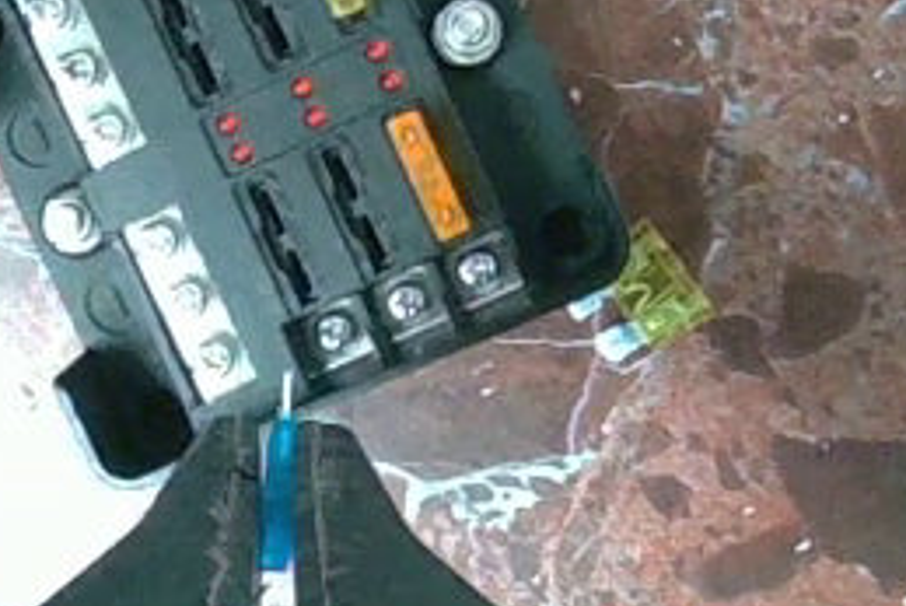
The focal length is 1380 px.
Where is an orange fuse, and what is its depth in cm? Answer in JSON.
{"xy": [421, 173], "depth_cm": 20.0}
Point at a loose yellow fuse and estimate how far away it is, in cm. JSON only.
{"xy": [662, 306], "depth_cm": 22.3}
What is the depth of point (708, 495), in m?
0.228
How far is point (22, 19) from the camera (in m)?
0.212
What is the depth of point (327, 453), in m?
0.127
